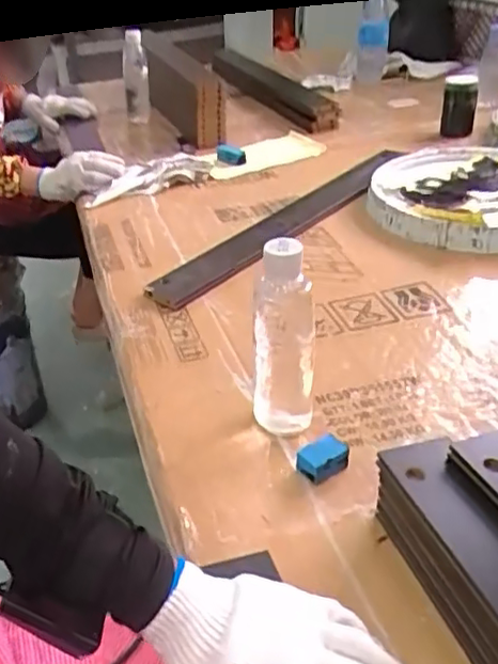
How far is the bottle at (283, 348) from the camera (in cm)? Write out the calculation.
Opposite edges: (283, 236), (283, 435)
Actual span ≈ 17.9 cm
Span in pixels = 435 - 236 = 199 px
Focal length ≈ 650 px
Depth = focal length × actual span / span in pixels = 650 × 17.9 / 199 = 58.5 cm
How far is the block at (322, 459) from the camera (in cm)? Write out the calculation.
Opposite edges: (299, 471), (347, 445)
Actual span ≈ 4.9 cm
Span in pixels = √((347 - 299)² + (471 - 445)²) = 55 px
Depth = focal length × actual span / span in pixels = 650 × 4.9 / 55 = 57.9 cm
